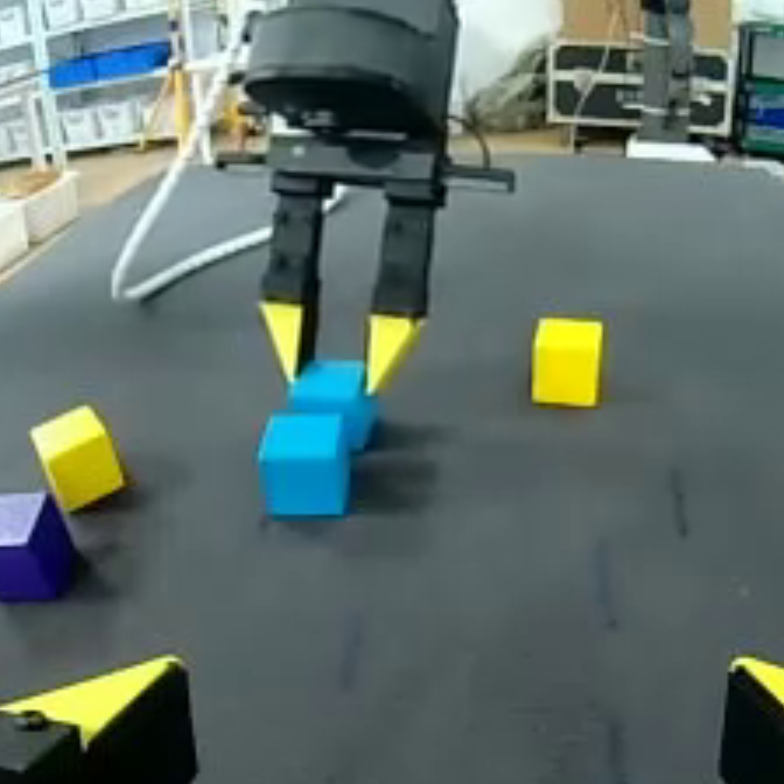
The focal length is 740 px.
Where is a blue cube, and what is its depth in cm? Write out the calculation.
Pixel: (302, 453)
Edge pixels: (304, 414), (304, 516)
Span in pixels = 516 - 414 = 102 px
Real span: about 4.0 cm
Depth = focal length * real span / span in pixels = 740 * 4.0 / 102 = 29.0 cm
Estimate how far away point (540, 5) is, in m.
3.726
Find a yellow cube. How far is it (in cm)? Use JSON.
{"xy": [78, 453], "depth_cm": 27.7}
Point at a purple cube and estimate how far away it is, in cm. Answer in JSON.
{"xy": [22, 544], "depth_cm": 22.4}
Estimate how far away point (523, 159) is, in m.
0.716
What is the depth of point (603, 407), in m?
0.347
